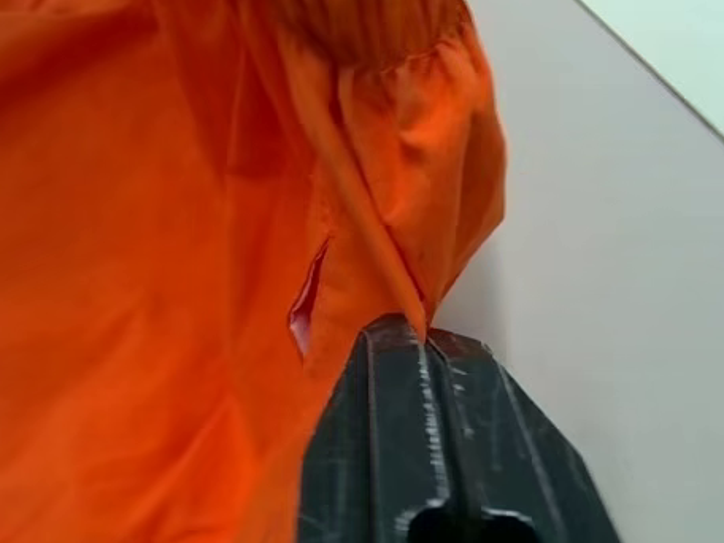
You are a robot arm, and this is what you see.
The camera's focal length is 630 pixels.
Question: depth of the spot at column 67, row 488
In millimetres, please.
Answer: Its depth is about 161 mm.

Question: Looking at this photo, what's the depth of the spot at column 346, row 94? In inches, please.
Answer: The spot at column 346, row 94 sits about 4 in away.

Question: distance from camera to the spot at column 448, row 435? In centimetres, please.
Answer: Roughly 6 cm from the viewpoint.

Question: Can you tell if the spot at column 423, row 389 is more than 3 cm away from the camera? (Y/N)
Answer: Y

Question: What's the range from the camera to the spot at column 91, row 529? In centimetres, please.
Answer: It's roughly 15 cm from the lens.

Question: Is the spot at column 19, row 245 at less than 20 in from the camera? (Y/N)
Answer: Y

